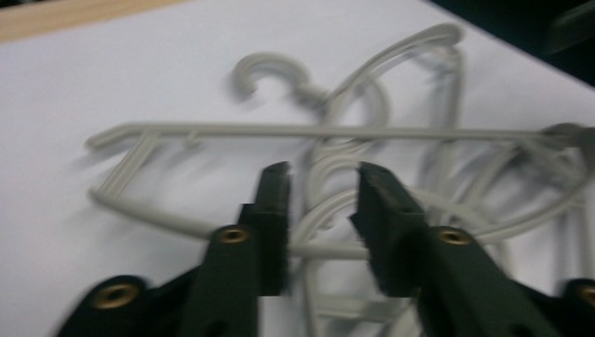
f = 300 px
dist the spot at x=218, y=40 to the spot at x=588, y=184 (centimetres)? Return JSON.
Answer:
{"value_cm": 35.8}
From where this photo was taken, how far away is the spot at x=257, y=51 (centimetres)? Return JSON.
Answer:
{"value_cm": 31.6}
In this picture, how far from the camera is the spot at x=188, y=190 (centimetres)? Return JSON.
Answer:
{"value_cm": 20.1}
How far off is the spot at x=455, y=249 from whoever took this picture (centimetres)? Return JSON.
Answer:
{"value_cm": 6.5}
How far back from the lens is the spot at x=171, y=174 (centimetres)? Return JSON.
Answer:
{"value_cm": 20.5}
